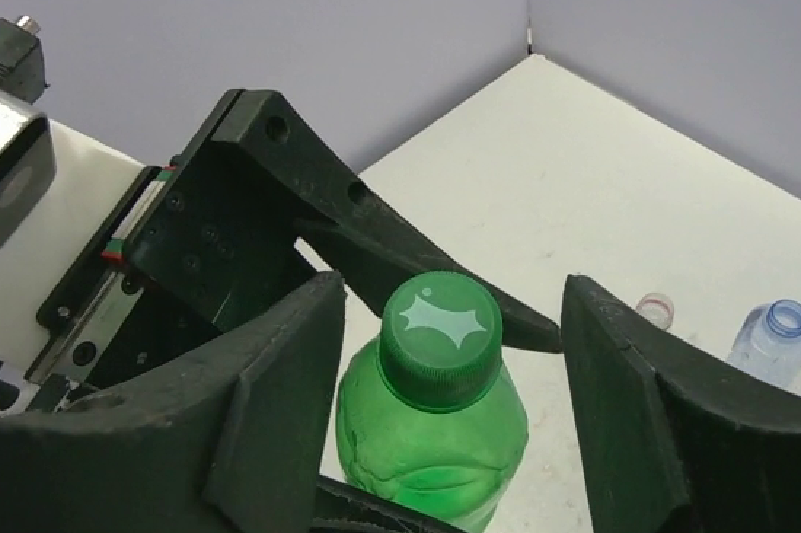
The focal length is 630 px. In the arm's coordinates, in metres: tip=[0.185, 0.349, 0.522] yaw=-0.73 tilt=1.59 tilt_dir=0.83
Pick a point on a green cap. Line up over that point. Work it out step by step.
Green cap: pixel (439, 347)
Where the gripper would land: (453, 296)
Error right in the image ≈ -0.004 m
Error up in the image ≈ -0.013 m
Image right, in the arm's axes = (cos(yaw), sin(yaw)) = (cos(-0.73), sin(-0.73)) = (0.745, -0.667)
Image up, in the arm's axes = (-sin(yaw), cos(yaw)) = (0.667, 0.745)
Move = error right · image right + error up · image up = -0.004 · (0.745, -0.667) + (-0.013) · (0.667, 0.745) = (-0.012, -0.007) m
New position = tip + move = (0.185, 0.349) + (-0.012, -0.007) = (0.173, 0.342) m
Length of the move = √((-0.012)² + (-0.007)²) = 0.014 m
Already lined up (within 0.02 m)? 0.014 < 0.02, so yes
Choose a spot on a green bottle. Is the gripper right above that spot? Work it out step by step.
Green bottle: pixel (430, 420)
Where the gripper would land: (453, 296)
Error right in the image ≈ -0.010 m
Error up in the image ≈ -0.019 m
Image right, in the arm's axes = (cos(yaw), sin(yaw)) = (cos(-0.73), sin(-0.73)) = (0.745, -0.667)
Image up, in the arm's axes = (-sin(yaw), cos(yaw)) = (0.667, 0.745)
Move = error right · image right + error up · image up = -0.010 · (0.745, -0.667) + (-0.019) · (0.667, 0.745) = (-0.020, -0.007) m
New position = tip + move = (0.185, 0.349) + (-0.020, -0.007) = (0.165, 0.342) m
Length of the move = √((-0.020)² + (-0.007)²) = 0.021 m
Lined up (within 0.02 m)? 0.021 ≥ 0.02, so no
